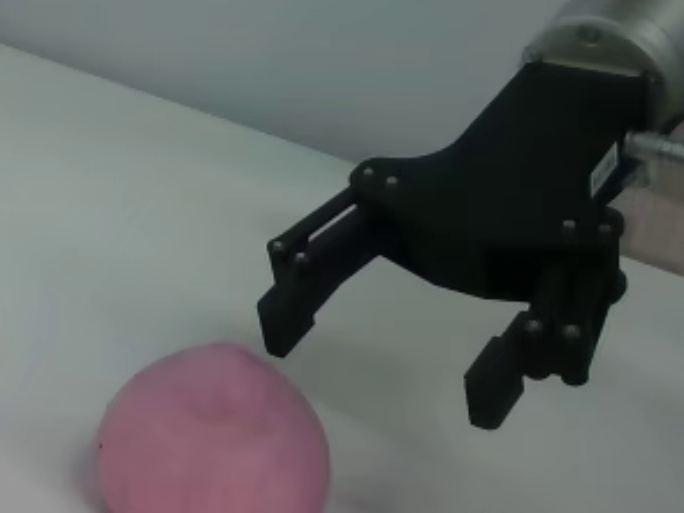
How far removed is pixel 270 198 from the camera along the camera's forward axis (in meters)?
0.715

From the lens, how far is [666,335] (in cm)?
68.1

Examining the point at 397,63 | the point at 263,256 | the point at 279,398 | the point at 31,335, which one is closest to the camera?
the point at 279,398

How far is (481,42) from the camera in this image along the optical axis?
84.7 centimetres

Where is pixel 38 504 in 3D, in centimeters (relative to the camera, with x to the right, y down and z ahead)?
(-8.0, 6.5, 37.2)

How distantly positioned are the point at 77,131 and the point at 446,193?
14.30 inches

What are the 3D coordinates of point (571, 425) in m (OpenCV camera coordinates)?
(0.083, 0.061, 0.537)

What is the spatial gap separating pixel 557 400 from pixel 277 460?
8.58 inches

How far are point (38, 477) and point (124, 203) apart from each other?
268 millimetres

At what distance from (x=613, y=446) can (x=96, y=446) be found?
207mm

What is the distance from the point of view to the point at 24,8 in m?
0.897

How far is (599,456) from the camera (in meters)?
0.518

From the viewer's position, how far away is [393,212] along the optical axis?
0.419 meters

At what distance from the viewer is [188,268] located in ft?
1.908

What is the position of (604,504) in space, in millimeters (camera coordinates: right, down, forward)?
(84, 80, 479)

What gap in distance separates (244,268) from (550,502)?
0.608 ft

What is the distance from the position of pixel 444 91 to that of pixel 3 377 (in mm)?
475

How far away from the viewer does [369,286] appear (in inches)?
24.65

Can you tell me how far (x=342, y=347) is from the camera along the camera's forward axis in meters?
0.545

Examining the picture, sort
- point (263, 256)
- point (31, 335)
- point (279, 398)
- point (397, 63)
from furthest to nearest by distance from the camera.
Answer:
1. point (397, 63)
2. point (263, 256)
3. point (31, 335)
4. point (279, 398)

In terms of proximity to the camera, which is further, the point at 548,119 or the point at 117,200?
the point at 117,200

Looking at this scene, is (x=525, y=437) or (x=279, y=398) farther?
(x=525, y=437)

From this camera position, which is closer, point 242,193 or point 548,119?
point 548,119
